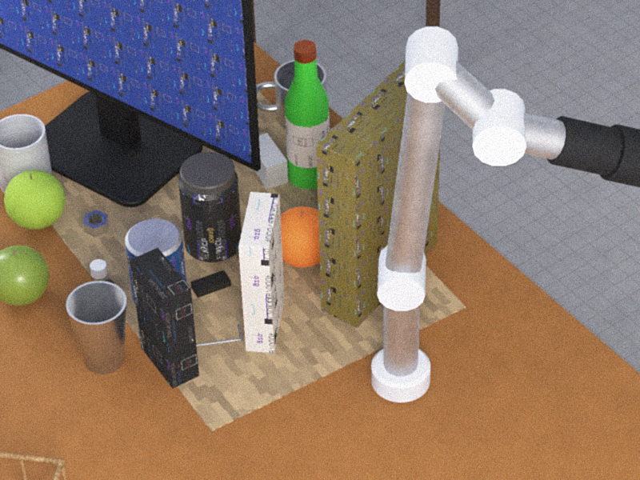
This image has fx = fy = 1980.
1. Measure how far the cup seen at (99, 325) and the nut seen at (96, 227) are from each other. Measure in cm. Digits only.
28
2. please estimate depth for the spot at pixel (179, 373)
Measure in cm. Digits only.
250
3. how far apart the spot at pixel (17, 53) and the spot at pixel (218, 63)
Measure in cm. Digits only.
41
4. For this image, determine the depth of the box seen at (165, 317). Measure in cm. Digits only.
242
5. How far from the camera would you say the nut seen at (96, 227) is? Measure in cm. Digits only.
270
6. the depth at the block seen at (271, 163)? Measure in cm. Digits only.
275
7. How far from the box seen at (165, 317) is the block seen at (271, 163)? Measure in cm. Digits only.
41
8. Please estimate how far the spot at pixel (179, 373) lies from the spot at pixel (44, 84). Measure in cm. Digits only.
171
